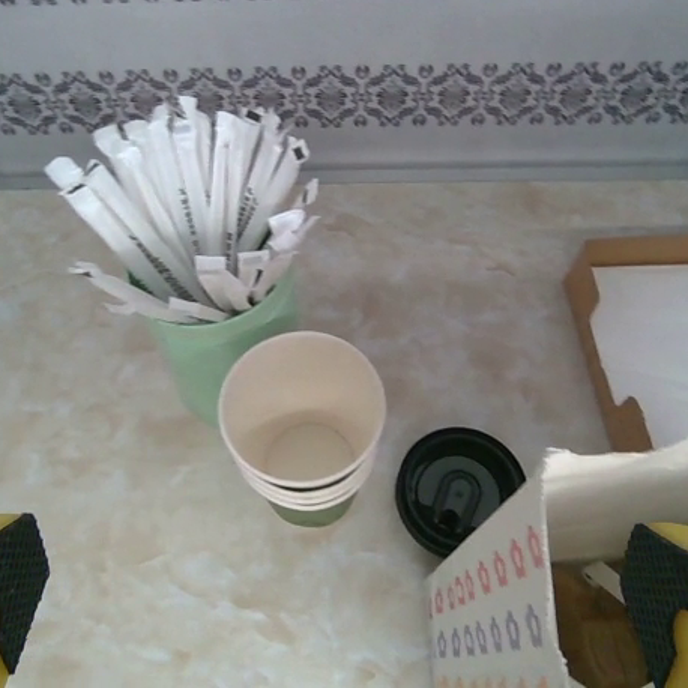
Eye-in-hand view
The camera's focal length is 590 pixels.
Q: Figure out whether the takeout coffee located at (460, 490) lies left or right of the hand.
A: Right.
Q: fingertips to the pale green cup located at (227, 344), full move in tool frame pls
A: Left by 6.4 centimeters, down by 9.2 centimeters, forward by 24.8 centimeters.
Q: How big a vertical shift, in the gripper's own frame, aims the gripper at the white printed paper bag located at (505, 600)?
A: Down by 11.2 centimeters.
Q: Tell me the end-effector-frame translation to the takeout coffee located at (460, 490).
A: Right by 9.1 centimeters, down by 21.5 centimeters, forward by 26.2 centimeters.
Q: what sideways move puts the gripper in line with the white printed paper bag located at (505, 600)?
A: Right by 6.4 centimeters.
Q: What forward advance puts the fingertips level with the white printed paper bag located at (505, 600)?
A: 8.3 centimeters.
